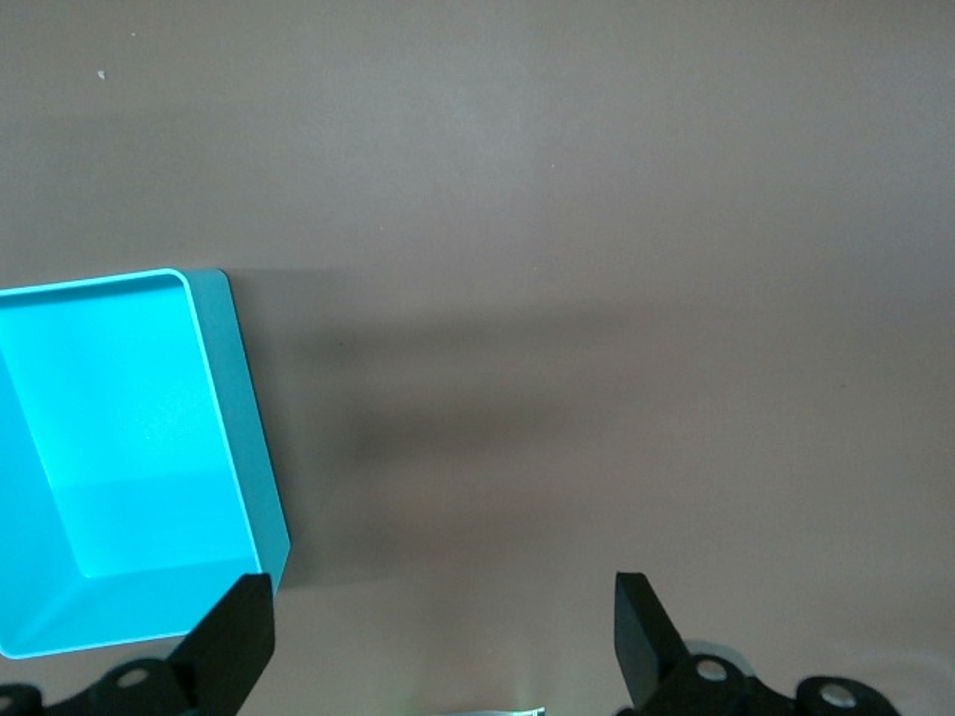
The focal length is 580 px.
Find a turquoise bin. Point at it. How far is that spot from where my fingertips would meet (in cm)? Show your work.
Where the fingertips would meet: pixel (445, 583), depth ≈ 16.4 cm
Turquoise bin: pixel (141, 506), depth ≈ 58.7 cm
Ahead = object depth - fingertip depth = 58.7 - 16.4 = 42.3 cm
Right of the fingertips ≈ -33.9 cm
Down from the fingertips ≈ 8.3 cm
Straight-line distance = √(ahead² + right² + down²) = √(42.3² + (-33.9)² + 8.3²) = 54.8 cm
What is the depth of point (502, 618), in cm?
64.4
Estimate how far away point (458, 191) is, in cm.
52.1
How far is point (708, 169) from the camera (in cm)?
52.7
